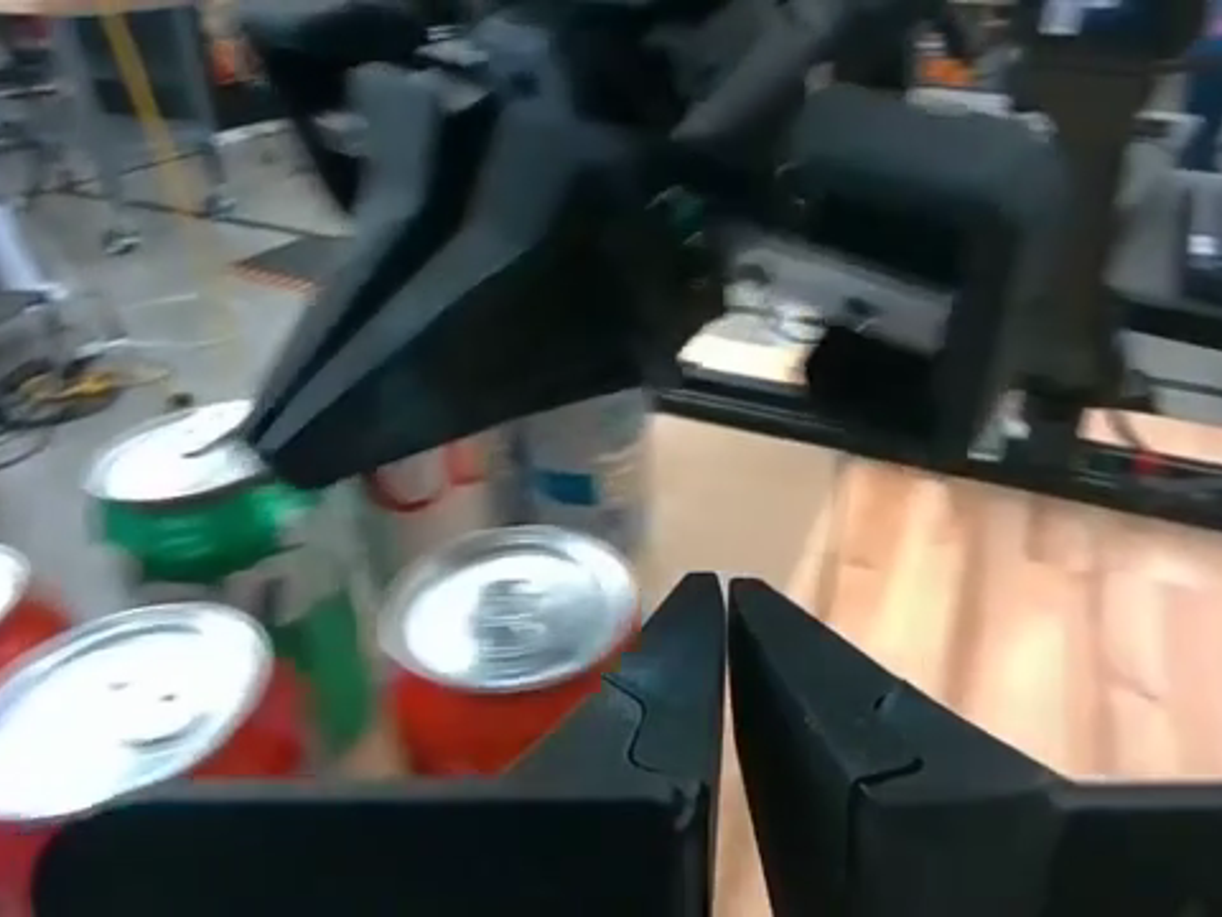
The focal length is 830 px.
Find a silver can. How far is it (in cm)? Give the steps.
Location: (586, 475)
Endpoints: (525, 475), (647, 475)
Span in the image = 647 - 525 = 122 px
True span ≈ 5.6 cm
Depth = focal length · true span / span in the image = 830 · 5.6 / 122 = 38.1 cm
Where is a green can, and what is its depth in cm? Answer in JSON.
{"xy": [220, 536], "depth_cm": 22.8}
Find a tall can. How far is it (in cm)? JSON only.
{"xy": [151, 701], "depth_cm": 16.2}
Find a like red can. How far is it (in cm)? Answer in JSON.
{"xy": [507, 615], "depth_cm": 18.5}
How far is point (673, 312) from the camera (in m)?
0.16
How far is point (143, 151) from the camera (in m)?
3.67
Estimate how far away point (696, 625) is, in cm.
8.8
